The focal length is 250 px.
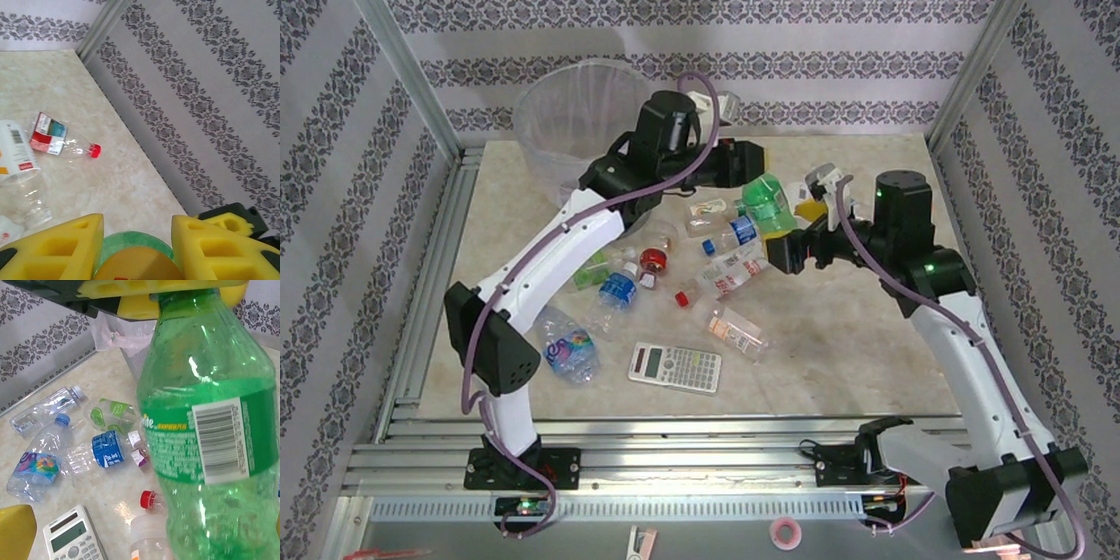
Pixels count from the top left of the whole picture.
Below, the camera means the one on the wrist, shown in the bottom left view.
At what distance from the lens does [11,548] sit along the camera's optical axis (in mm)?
82

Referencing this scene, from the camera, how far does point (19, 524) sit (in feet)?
0.282

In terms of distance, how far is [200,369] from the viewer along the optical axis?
0.289 feet

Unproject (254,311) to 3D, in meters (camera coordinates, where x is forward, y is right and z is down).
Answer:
(0.565, 0.270, -0.255)

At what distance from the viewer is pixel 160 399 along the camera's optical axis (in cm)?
9.4

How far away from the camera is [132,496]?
43.9 centimetres

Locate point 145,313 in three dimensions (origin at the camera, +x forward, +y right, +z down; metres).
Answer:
(0.130, 0.003, -0.056)

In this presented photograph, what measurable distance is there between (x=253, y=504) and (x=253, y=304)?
1.943 ft

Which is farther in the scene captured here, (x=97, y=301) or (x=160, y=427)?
(x=97, y=301)

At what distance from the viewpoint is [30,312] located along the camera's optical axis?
0.718 m

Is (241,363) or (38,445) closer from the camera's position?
(241,363)

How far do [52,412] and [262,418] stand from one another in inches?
24.31

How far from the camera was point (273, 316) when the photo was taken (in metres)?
0.534

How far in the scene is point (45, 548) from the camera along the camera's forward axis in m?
0.421

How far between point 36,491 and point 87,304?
0.438 meters

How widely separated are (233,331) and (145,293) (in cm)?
3.5

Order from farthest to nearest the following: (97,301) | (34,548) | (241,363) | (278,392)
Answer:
1. (278,392)
2. (34,548)
3. (97,301)
4. (241,363)
